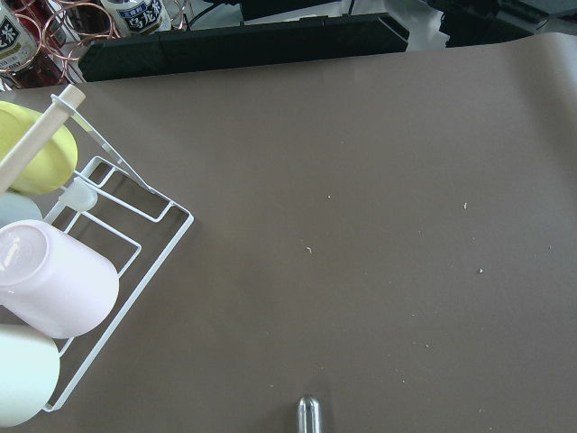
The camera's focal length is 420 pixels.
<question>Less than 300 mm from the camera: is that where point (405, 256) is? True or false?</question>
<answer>false</answer>
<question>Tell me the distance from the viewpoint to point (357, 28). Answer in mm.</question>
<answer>482</answer>
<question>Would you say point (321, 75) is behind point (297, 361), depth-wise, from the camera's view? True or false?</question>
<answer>true</answer>
